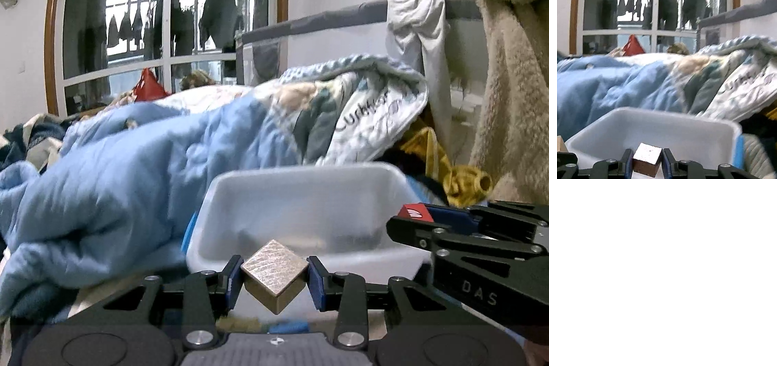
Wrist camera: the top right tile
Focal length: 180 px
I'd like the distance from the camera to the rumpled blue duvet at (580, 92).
It's roughly 40.3 centimetres from the lens.

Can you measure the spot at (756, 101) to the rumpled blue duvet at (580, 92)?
About 41.3 centimetres.

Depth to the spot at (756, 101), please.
Maybe 38.7 centimetres.

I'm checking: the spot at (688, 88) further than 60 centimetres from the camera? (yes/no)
No

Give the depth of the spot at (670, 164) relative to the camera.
Approximately 10.2 centimetres.

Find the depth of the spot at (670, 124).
About 36.1 centimetres from the camera.

